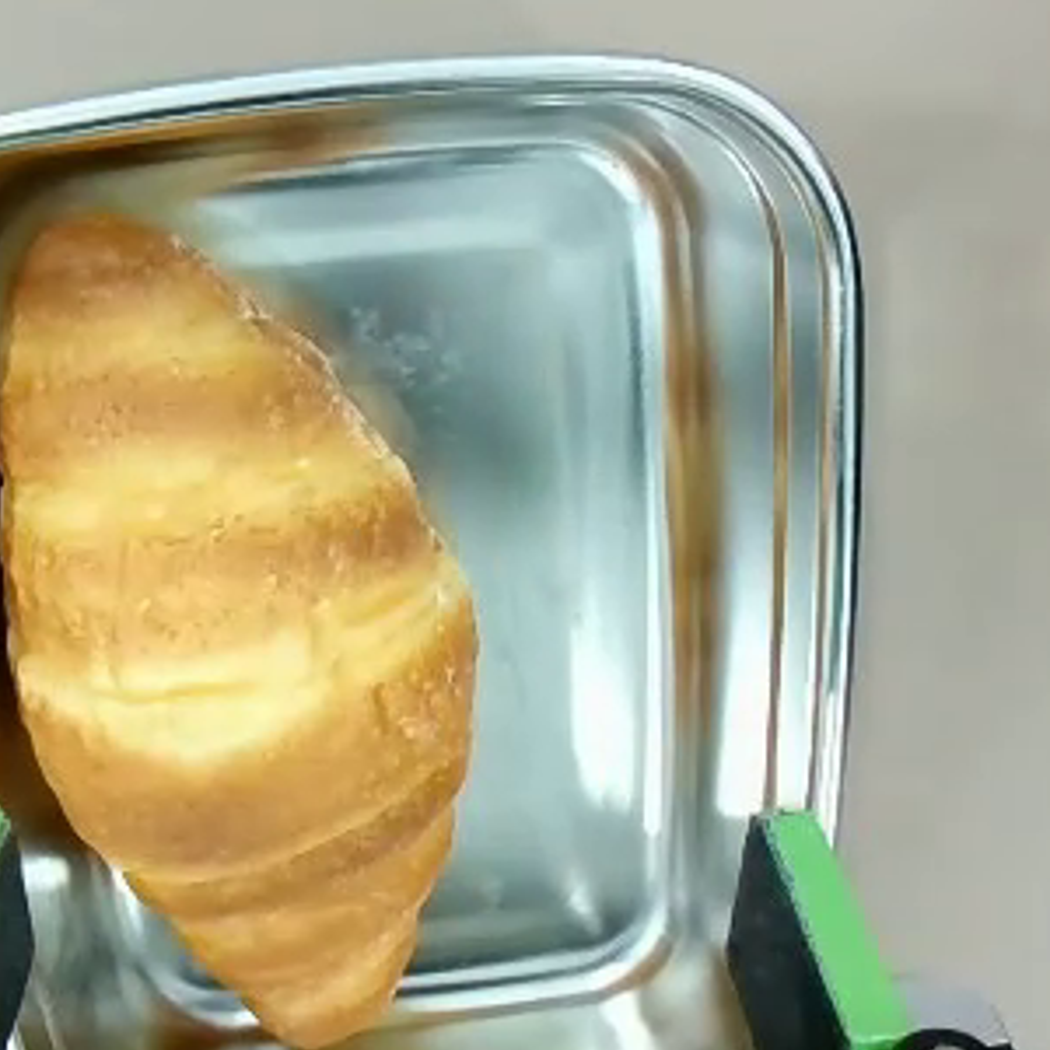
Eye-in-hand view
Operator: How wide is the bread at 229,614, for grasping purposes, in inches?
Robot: ~3 in
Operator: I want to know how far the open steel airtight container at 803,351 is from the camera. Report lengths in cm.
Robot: ~16 cm
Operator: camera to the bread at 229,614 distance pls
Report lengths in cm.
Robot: ~16 cm
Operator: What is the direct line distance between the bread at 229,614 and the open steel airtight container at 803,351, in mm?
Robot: ~82 mm
